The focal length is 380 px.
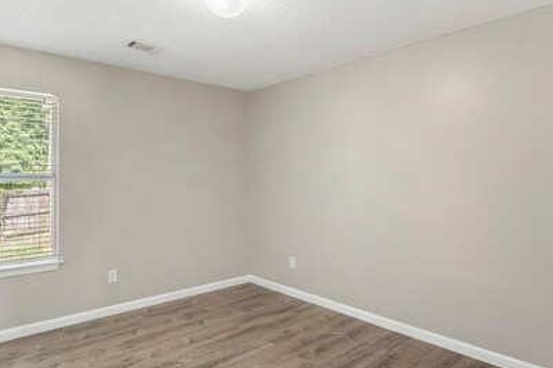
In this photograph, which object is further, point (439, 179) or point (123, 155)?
point (123, 155)

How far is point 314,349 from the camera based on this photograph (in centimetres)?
308

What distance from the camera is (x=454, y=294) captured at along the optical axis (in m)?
3.07

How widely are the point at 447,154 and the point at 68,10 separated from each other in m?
3.03

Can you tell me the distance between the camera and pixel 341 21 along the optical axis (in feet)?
9.25

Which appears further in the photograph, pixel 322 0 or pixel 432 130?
pixel 432 130

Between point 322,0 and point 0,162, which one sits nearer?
point 322,0

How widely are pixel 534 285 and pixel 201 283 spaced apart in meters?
3.27

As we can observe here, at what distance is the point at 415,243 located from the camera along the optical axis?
3312 mm

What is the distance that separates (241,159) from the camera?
4.94 meters

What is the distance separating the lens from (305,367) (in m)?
2.79

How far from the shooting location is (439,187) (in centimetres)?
315

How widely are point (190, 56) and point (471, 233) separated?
290 centimetres

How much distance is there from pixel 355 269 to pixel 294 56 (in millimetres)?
2177

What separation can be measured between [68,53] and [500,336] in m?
4.28

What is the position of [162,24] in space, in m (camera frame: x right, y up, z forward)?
(-0.87, 1.21, 2.80)

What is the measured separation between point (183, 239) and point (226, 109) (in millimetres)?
1696

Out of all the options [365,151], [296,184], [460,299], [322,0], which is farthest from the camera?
[296,184]

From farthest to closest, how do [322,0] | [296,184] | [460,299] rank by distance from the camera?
1. [296,184]
2. [460,299]
3. [322,0]

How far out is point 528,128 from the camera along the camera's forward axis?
2683mm

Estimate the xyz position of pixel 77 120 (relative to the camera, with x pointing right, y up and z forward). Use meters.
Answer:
(-1.91, 0.61, 3.53)

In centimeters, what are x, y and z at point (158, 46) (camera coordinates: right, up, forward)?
(-105, 122, 327)

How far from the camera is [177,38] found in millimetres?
3088
